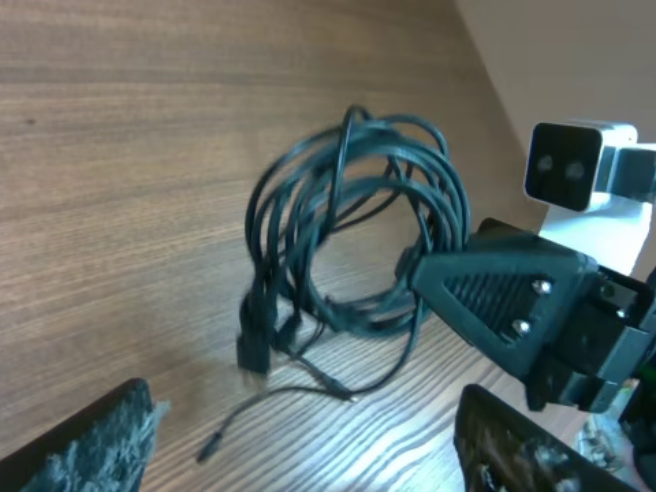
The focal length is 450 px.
Input: Let me know the depth of the spot at pixel (260, 433).
Output: 341 mm
Input: Let me know the depth of the spot at pixel (190, 160).
Output: 375 mm
Input: Let me know the depth of the spot at pixel (491, 368).
Output: 549 mm
Input: Let me know the depth of the spot at pixel (446, 405).
Output: 479 mm
